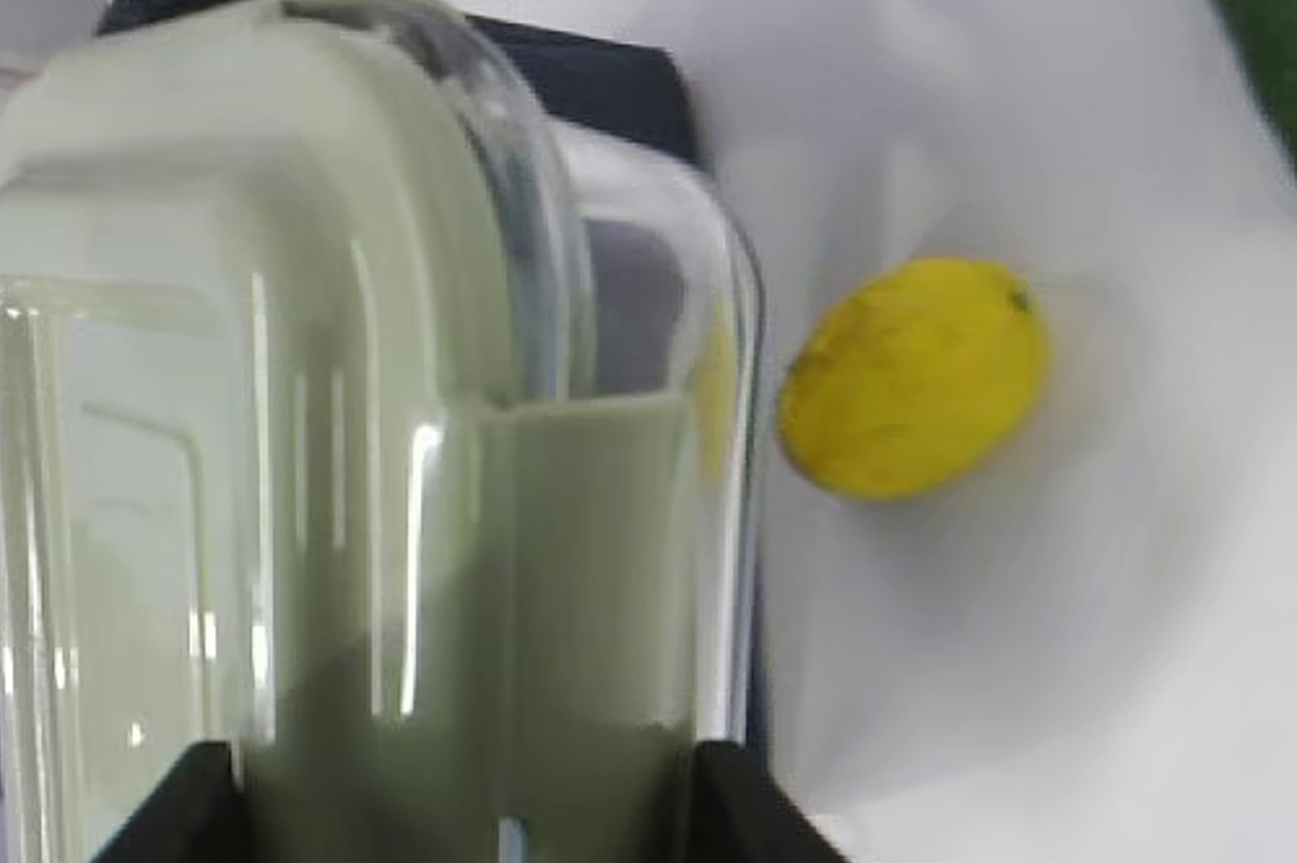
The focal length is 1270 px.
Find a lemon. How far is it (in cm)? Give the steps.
Position in the image: (924, 370)
Opposite edges: (853, 294), (974, 467)
Size in the image = sqrt((974 - 853)**2 + (467 - 294)**2) = 211 px
True size ~ 4.9 cm
Distance = focal length * true size / size in the image = 1270 * 4.9 / 211 = 29.5 cm
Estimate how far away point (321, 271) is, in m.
0.092
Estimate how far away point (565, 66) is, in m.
0.369
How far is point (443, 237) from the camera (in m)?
0.088
